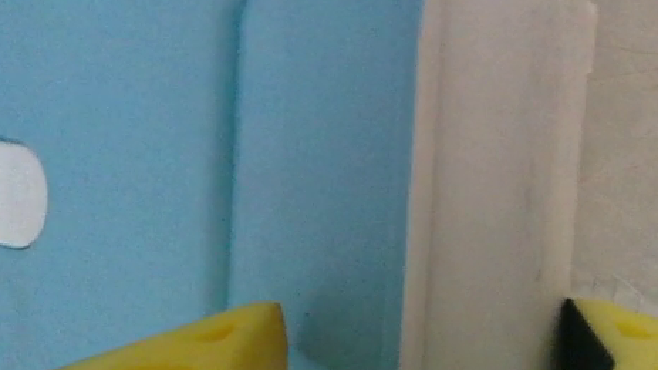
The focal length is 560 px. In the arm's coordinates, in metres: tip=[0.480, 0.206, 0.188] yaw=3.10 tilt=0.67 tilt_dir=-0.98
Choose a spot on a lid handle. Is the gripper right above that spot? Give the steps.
Lid handle: at (0, 189)
Going straight down, the gripper lands at: (421, 330)
Error right in the picture ~ -0.117 m
Error up in the picture ~ 0.022 m
Picture right, in the arm's axes = (cos(yaw), sin(yaw)) = (cos(3.10), sin(3.10)) = (-0.999, 0.042)
Picture up, in the arm's axes = (-sin(yaw), cos(yaw)) = (-0.042, -0.999)
Move = error right * picture right + error up * picture up = -0.117 * (-0.999, 0.042) + 0.022 * (-0.042, -0.999) = (0.116, -0.027) m
Target = tip + move = (0.480, 0.206) + (0.116, -0.027) = (0.596, 0.179) m
Length of the move = sqrt(0.116**2 + (-0.027)**2) = 0.119 m
Lined up (within 0.02 m)? 0.119 >= 0.02, so no
